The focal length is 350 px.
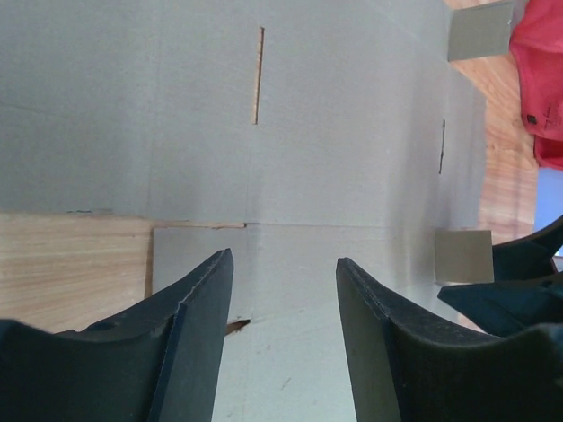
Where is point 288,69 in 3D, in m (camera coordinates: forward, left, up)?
(0.232, -0.005, 0.093)

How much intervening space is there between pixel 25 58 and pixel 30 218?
0.209 ft

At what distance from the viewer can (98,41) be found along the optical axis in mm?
157

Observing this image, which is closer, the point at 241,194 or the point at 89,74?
the point at 89,74

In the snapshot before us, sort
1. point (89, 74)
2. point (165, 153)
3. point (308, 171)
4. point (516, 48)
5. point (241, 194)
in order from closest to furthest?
point (89, 74), point (165, 153), point (241, 194), point (308, 171), point (516, 48)

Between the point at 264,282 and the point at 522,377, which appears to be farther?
the point at 264,282

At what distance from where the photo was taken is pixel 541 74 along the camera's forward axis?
0.53 m

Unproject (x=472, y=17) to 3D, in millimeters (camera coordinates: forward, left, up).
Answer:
(375, -207, 209)

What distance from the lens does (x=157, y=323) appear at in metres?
0.07

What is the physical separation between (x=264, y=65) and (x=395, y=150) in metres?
0.16

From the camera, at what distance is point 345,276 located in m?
0.12

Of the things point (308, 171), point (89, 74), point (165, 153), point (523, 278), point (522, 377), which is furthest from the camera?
point (523, 278)

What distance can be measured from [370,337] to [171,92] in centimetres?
15.3

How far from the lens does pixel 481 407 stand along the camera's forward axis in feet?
0.14

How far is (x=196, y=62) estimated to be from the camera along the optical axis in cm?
18.8

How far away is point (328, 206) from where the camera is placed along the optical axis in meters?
0.26

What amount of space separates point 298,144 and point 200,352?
6.71 inches

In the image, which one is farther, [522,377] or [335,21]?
[335,21]

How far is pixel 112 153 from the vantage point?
16.3cm

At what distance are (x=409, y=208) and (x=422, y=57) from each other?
0.500 ft

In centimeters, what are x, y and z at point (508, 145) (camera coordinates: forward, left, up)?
(54.6, -35.9, 10.4)

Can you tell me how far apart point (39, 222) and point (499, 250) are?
1.253ft

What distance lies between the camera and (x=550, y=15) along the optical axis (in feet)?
1.47
